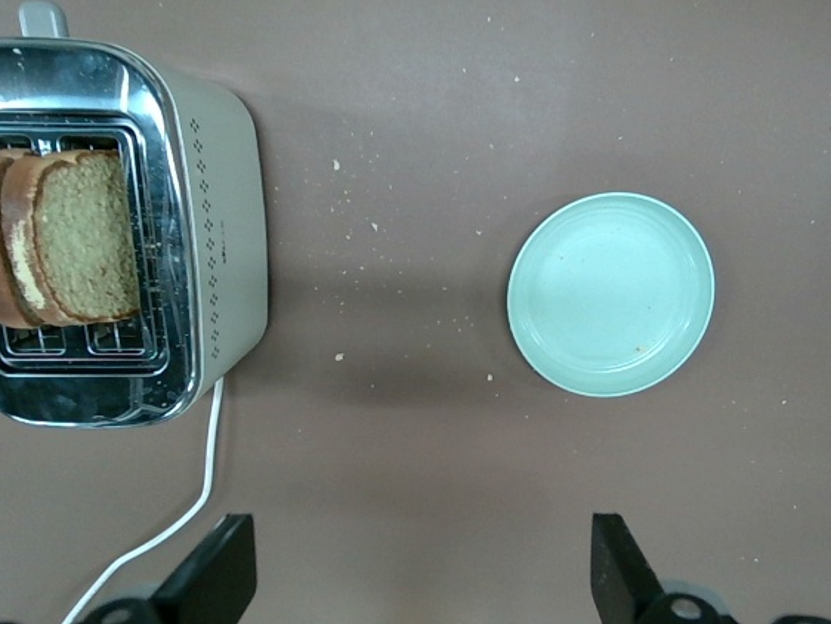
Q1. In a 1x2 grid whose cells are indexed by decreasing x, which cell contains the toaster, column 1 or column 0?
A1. column 1

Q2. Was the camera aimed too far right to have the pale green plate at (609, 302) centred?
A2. no

